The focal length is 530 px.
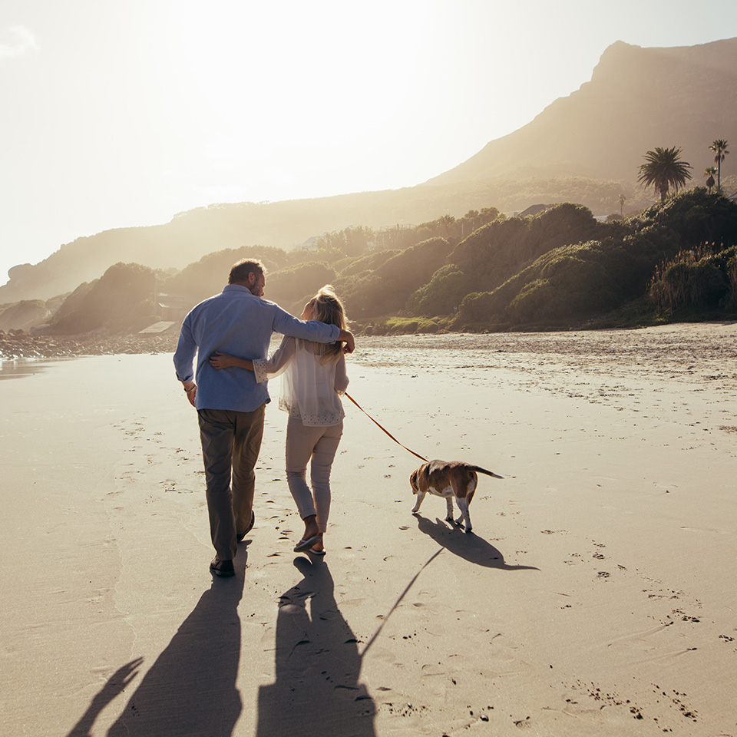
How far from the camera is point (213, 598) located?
3.00 meters

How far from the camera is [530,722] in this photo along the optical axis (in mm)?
2010

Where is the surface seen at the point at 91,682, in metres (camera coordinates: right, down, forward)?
(-1.19, 1.35, 2.27)

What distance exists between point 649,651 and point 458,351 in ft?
59.1

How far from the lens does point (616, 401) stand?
839 cm

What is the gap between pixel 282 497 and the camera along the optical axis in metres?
4.68

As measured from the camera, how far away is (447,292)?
42031 mm

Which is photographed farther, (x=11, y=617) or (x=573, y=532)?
(x=573, y=532)

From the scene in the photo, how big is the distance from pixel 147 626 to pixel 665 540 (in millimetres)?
3292

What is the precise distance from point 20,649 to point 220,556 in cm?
108

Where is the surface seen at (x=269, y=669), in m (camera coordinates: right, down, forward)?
(-0.45, 1.35, 2.36)

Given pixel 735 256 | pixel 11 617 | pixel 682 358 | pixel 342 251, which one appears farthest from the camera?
pixel 342 251

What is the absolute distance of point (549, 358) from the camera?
15.4 meters

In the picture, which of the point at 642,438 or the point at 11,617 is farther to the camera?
the point at 642,438

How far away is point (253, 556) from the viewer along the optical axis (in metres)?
3.59

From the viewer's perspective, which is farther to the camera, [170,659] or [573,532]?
[573,532]

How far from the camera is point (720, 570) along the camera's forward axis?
3131mm

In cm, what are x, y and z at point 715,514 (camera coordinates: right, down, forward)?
(260, 110, 395)

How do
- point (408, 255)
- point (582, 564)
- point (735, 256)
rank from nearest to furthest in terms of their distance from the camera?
point (582, 564) → point (735, 256) → point (408, 255)

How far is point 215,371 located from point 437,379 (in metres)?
9.08

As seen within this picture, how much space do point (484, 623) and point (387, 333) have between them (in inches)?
1331

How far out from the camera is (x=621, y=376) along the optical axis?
1105 cm

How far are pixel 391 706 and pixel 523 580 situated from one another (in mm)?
1320
